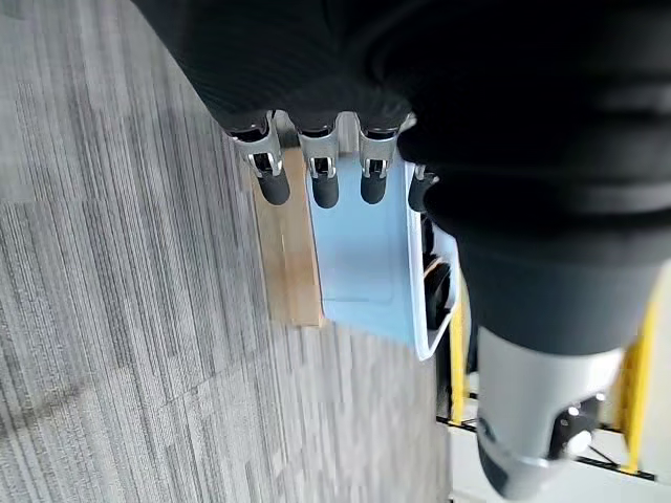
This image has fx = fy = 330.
Q: Looking at this photo, is the surface at (265, 292) or the surface at (303, 455) farther from where the picture was taken?
A: The surface at (303, 455).
Q: What is the distance between the camera and the surface at (175, 476)?
A: About 60.0 cm.
Q: How far does the surface at (7, 387) lie from the point of view of this shot?
A: The camera is 39.7 cm from the surface at (7, 387).
Q: What's the camera depth reading for the surface at (273, 170)?
A: 15.3 cm.
Q: hey which is further back, the surface at (512, 324) or the surface at (25, 147)
A: The farther one is the surface at (25, 147).
